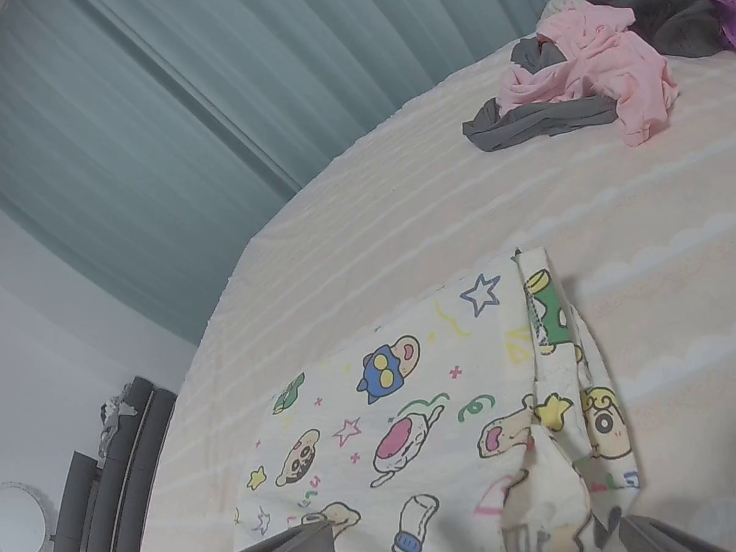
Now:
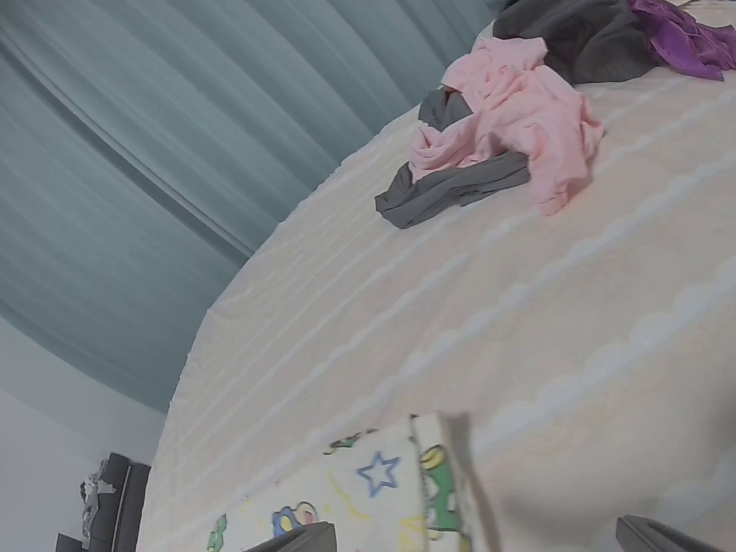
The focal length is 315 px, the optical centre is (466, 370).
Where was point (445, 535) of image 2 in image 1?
[558, 347]
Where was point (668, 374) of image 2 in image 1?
[734, 248]
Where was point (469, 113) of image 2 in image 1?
[563, 59]
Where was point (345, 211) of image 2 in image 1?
[417, 141]
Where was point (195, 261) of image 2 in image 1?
[242, 193]
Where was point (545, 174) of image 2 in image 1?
[633, 113]
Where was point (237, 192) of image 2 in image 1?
[292, 128]
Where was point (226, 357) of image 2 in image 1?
[283, 269]
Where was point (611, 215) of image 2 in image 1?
[687, 149]
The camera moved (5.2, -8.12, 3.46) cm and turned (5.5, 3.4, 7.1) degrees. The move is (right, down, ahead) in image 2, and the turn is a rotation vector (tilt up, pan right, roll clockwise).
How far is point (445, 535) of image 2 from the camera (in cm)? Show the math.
Match in image 1: (558, 347)
Lens distortion: too large to triangulate
Depth by eye ≈ 13.8 cm
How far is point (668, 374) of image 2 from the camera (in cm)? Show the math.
Match in image 1: (734, 248)
Lens distortion: too large to triangulate
Depth by eye ≈ 13.3 cm
